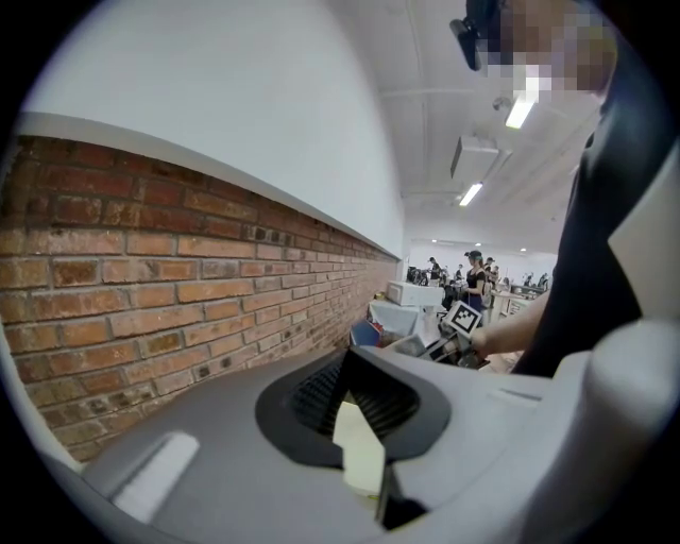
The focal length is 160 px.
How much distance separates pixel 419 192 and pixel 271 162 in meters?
3.413

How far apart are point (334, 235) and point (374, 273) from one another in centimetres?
120.6

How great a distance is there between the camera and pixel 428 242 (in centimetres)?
446.9

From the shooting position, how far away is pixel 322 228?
849 millimetres

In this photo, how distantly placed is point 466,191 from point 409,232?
2.078 metres

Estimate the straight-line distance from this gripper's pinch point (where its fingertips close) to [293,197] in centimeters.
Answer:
44.9

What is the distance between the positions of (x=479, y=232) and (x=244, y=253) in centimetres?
536.1

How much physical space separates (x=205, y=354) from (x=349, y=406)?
488 millimetres

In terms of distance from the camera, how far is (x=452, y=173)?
2.017 meters

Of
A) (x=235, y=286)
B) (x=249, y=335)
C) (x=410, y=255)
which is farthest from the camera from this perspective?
(x=410, y=255)

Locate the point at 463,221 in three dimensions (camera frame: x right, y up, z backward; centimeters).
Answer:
(344.3, 142.7, -376.0)

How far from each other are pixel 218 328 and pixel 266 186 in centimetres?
42.4

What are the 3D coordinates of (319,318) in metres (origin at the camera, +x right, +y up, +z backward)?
(-0.130, -0.271, -0.910)

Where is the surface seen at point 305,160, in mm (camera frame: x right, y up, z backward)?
(-115, 355, -444)

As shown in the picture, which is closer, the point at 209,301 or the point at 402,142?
the point at 209,301

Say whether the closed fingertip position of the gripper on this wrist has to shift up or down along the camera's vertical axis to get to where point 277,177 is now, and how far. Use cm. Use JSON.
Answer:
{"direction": "up", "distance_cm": 29.7}

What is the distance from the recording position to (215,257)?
37.3cm

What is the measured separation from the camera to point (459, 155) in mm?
1536

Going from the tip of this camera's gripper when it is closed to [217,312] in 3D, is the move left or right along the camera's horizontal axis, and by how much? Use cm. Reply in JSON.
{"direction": "left", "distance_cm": 36.7}

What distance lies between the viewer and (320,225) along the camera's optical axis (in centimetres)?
82.4

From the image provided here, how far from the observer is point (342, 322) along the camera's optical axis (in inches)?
48.52

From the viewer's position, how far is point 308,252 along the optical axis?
0.761 m

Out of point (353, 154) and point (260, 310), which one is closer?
point (260, 310)

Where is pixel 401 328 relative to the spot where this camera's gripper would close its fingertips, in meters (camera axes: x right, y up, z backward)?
(0.694, -0.619, -1.656)

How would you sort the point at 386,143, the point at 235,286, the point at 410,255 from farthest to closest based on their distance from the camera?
the point at 410,255 → the point at 386,143 → the point at 235,286

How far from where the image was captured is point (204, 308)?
0.351m

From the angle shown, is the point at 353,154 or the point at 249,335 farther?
the point at 353,154
